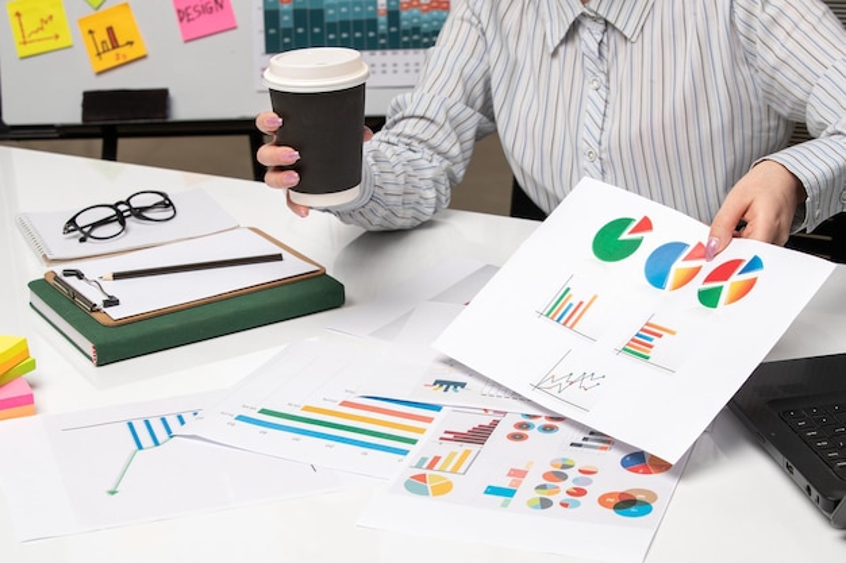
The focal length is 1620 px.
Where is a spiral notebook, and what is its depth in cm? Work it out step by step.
Position in the image: (131, 238)
Opposite edges: (29, 240), (231, 216)
Apparent size = √((231 - 29)² + (240 - 216)²) = 203 px
True size ≈ 20.7 cm
Distance = focal length · true size / apparent size = 1620 · 20.7 / 203 = 165.2 cm
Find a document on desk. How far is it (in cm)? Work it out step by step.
Position in the image: (631, 317)
Opposite edges: (439, 336), (810, 299)
Apparent size = √((810 - 439)² + (336 - 299)²) = 373 px
True size ≈ 30.0 cm
Distance = focal length · true size / apparent size = 1620 · 30.0 / 373 = 130.3 cm
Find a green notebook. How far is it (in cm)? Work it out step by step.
Position in the image: (183, 320)
Opposite edges: (56, 328), (342, 301)
Apparent size = √((342 - 56)² + (328 - 301)²) = 287 px
True size ≈ 25.2 cm
Distance = focal length · true size / apparent size = 1620 · 25.2 / 287 = 142.2 cm
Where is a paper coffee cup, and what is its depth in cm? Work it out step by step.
Position in the image: (320, 119)
Opposite edges: (312, 47), (330, 205)
Apparent size = √((330 - 312)² + (205 - 47)²) = 159 px
True size ≈ 13.1 cm
Distance = focal length · true size / apparent size = 1620 · 13.1 / 159 = 133.5 cm
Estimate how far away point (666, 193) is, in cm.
168.8
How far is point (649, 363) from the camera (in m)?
1.274
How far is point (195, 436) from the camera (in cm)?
125.7
